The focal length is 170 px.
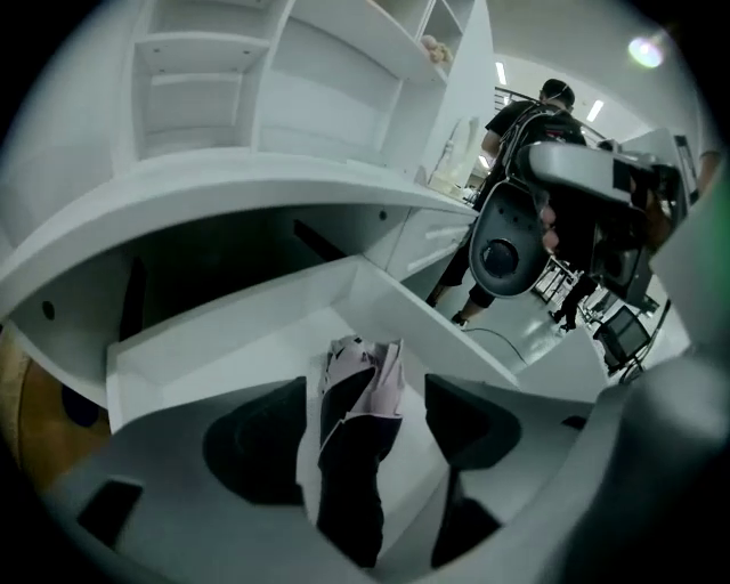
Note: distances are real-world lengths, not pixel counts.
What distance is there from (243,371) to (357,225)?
28.4 centimetres

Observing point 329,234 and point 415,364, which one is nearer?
point 415,364

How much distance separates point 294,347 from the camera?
224 millimetres

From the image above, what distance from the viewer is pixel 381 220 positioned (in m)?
0.259

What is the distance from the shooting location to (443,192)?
1.142m

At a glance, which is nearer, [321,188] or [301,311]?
[321,188]

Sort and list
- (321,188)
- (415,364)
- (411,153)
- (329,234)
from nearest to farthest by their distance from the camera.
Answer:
(321,188)
(415,364)
(329,234)
(411,153)

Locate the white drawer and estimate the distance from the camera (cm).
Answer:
(217, 342), 16.7 cm

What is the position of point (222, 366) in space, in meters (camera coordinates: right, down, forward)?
(-0.182, 0.094, 0.172)

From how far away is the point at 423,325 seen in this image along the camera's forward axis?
229 mm

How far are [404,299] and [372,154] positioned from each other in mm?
754

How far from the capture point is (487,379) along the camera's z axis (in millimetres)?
179

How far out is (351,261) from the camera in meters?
0.277

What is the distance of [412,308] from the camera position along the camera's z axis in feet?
0.774

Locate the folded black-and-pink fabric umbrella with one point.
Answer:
(365, 367)

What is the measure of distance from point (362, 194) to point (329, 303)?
0.200m

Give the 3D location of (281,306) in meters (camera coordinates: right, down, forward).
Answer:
(-0.114, 0.018, 0.218)

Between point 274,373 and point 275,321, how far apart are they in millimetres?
71

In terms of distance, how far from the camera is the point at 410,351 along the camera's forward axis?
9.94 inches
